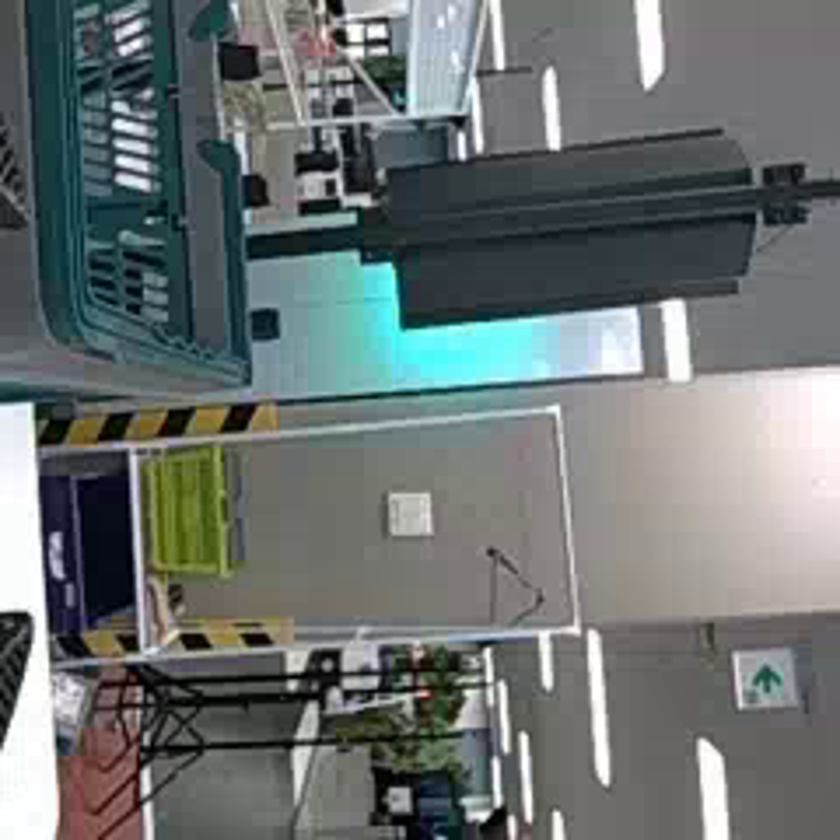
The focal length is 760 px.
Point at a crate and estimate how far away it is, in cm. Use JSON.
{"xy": [183, 477], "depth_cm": 198.9}
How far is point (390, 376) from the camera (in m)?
2.255
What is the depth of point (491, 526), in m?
2.191
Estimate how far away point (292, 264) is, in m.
2.301
